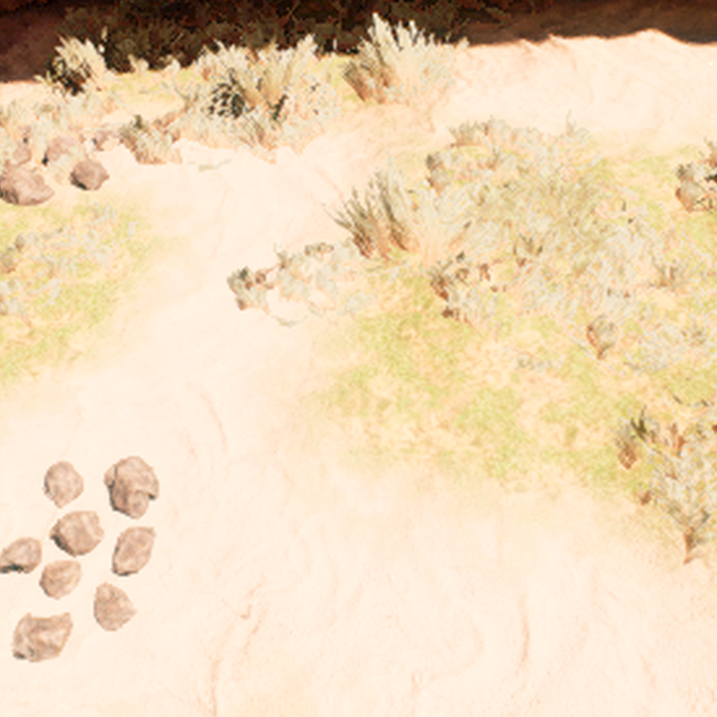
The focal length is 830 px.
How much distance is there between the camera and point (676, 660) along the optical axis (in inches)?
84.0

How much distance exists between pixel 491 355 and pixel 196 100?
86.6 inches

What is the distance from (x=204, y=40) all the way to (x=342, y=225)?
7.09ft

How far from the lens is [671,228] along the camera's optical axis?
3185 mm

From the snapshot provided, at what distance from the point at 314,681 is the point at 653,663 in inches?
32.3

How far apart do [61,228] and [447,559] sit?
2.29 m

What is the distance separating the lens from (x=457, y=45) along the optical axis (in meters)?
4.51

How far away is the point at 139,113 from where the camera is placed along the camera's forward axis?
431 centimetres

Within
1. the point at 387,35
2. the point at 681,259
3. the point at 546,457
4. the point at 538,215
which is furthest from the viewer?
the point at 387,35

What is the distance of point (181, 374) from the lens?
9.58 feet

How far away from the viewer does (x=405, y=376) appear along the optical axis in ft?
9.25

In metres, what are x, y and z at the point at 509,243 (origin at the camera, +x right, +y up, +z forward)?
(0.57, 0.46, 3.28)

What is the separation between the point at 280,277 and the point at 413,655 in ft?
4.93

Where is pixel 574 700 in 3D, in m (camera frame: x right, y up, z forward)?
(0.50, -0.80, 2.08)

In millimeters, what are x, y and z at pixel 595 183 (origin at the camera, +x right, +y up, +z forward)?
(969, 737, 3524)

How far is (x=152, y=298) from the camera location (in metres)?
3.23

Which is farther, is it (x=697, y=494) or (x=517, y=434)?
(x=517, y=434)

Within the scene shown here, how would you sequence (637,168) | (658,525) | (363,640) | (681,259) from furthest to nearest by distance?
(637,168), (681,259), (658,525), (363,640)

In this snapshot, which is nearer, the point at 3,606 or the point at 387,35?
the point at 3,606

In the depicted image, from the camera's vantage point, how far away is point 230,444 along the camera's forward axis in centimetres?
266

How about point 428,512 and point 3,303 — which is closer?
point 428,512

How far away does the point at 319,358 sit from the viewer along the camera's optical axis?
2925mm

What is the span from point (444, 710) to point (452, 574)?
36 cm
